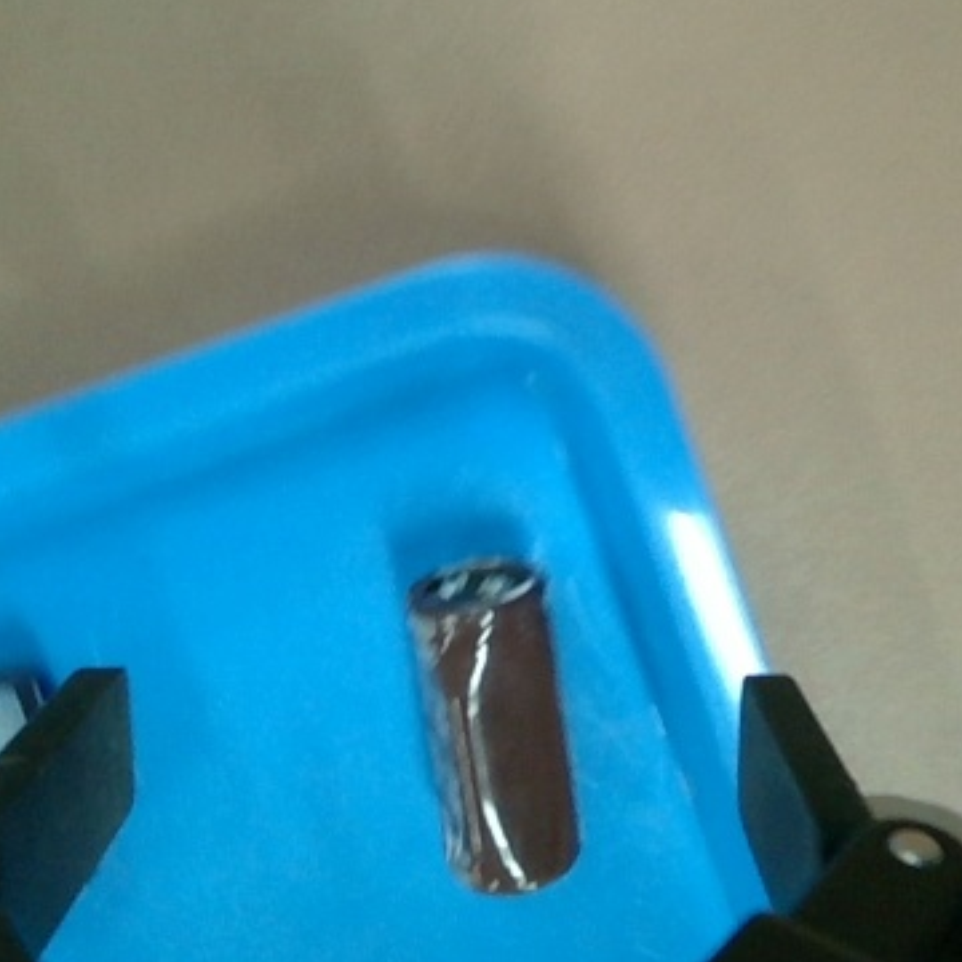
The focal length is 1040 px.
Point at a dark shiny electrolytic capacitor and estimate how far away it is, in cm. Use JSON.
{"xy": [498, 730], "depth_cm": 20.9}
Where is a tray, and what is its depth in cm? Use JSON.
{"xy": [255, 490], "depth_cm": 22.7}
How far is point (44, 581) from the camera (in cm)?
22.9
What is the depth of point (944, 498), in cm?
23.2
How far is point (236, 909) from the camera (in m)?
0.240
